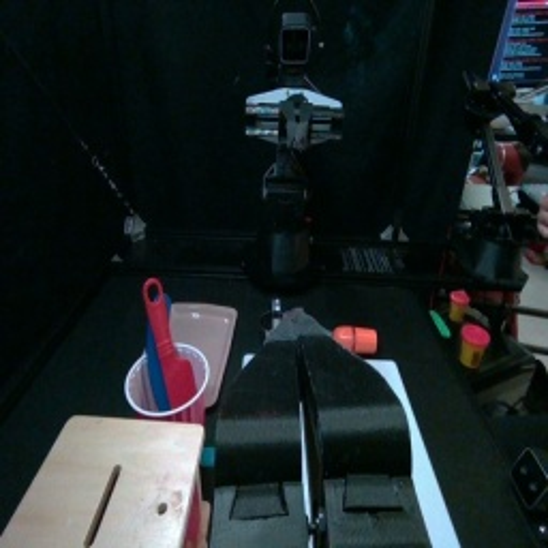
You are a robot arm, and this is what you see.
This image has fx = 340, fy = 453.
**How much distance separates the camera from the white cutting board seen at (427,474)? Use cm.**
Looks like 7.1 centimetres.

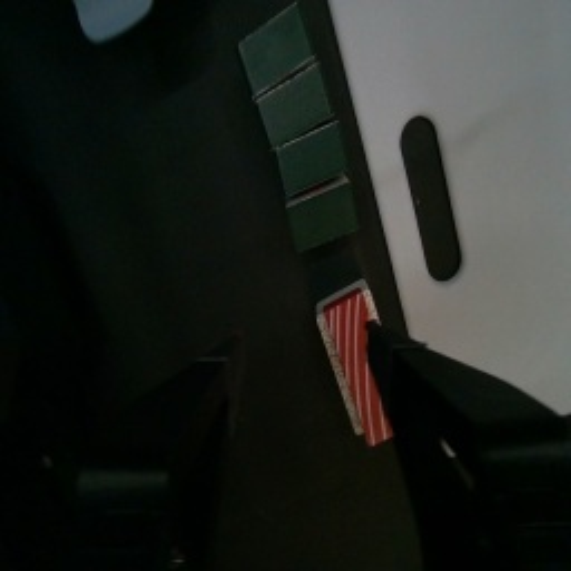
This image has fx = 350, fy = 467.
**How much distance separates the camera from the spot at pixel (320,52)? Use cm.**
Looks like 22.1 centimetres.

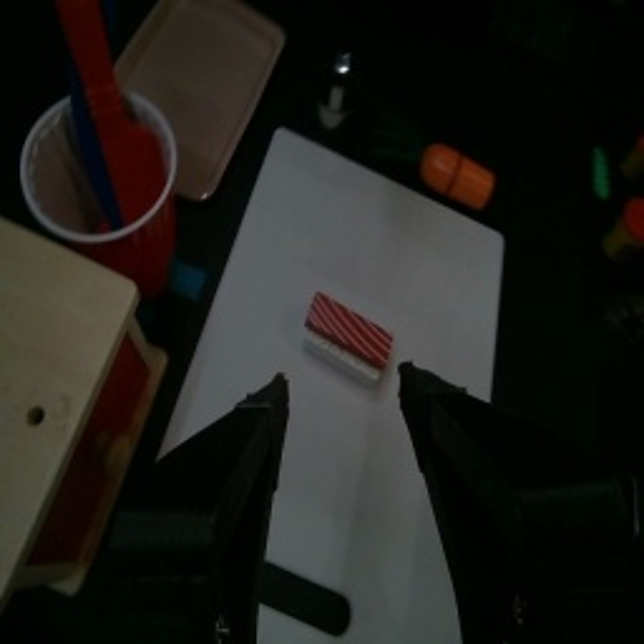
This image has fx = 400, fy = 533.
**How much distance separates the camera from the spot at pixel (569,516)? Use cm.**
Looks like 7.1 centimetres.

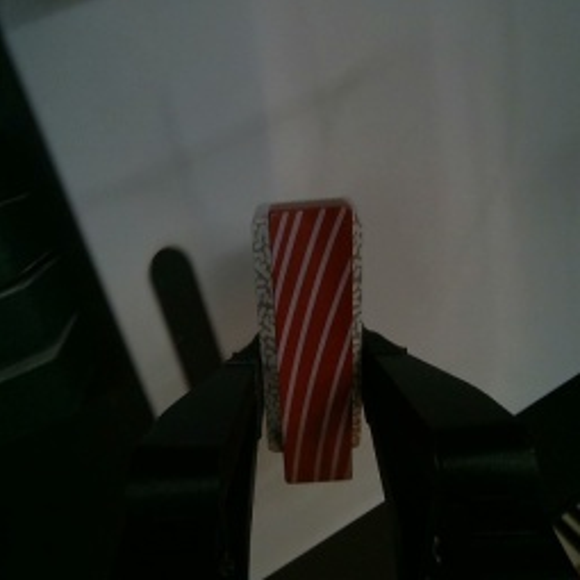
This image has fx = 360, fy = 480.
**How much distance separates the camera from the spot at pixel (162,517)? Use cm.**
Looks like 7.0 centimetres.

